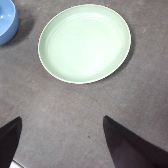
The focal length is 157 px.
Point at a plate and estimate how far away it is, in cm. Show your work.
Position in the image: (84, 42)
Edge pixels: (37, 44), (130, 44)
Apparent size = 130 - 37 = 93 px
True size ≈ 20.0 cm
Depth = focal length · true size / apparent size = 157 · 20.0 / 93 = 33.8 cm
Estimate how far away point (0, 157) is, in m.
0.089
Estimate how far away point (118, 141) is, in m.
0.095
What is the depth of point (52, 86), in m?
0.350
